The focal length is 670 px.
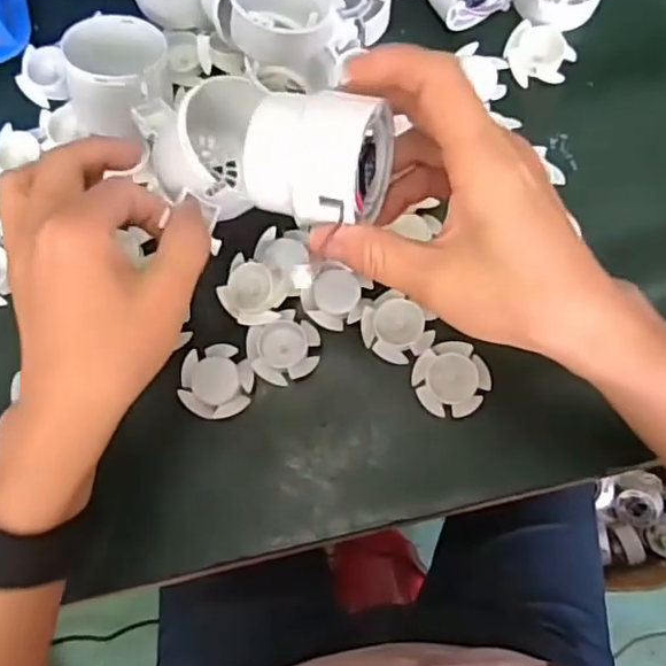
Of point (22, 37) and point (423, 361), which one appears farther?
point (22, 37)

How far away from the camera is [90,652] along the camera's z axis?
1.044 m

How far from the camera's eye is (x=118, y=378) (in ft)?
0.908

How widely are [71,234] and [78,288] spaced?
21mm

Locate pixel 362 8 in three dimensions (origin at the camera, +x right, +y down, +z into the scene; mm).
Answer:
(18, -200, 413)

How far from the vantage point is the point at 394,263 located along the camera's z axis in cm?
26.2

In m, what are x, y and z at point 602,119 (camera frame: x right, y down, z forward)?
(0.164, -0.129, 0.408)

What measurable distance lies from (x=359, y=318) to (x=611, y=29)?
24.4 centimetres

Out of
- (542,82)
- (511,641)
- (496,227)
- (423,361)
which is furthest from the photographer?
(511,641)

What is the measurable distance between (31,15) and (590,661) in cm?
61.8

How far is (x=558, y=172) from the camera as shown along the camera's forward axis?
15.31 inches

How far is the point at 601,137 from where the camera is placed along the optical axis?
406 millimetres

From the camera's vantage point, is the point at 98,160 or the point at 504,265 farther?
the point at 98,160

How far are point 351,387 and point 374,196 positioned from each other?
5.05 inches

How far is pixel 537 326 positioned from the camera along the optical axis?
25.5cm

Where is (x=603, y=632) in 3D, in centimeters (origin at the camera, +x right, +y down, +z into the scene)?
(22.3, 24.7, 55.9)

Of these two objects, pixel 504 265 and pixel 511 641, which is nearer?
pixel 504 265

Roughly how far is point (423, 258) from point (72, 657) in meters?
1.024

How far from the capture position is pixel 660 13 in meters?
0.427

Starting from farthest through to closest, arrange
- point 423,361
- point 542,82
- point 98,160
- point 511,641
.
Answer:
point 511,641, point 542,82, point 423,361, point 98,160

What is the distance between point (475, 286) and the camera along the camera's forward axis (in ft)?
0.832

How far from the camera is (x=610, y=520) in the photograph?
897 mm

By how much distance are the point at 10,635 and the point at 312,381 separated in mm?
188
